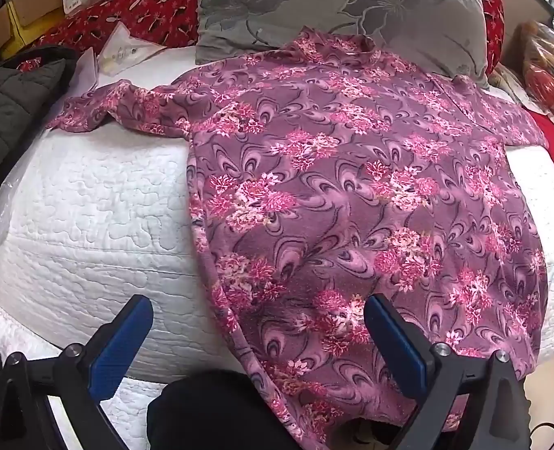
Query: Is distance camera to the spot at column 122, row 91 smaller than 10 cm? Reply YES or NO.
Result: NO.
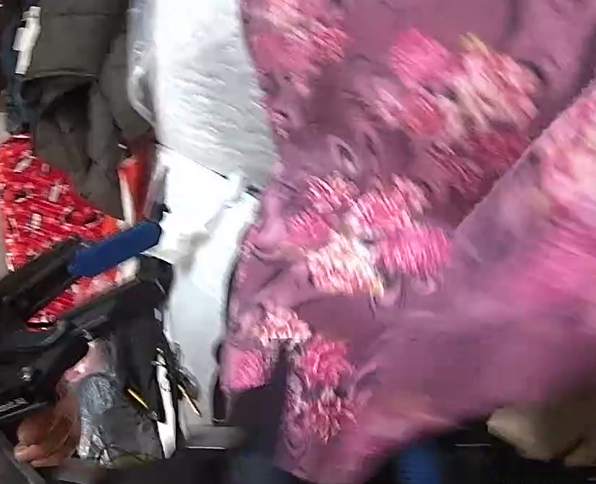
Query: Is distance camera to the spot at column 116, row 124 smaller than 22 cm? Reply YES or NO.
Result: NO.
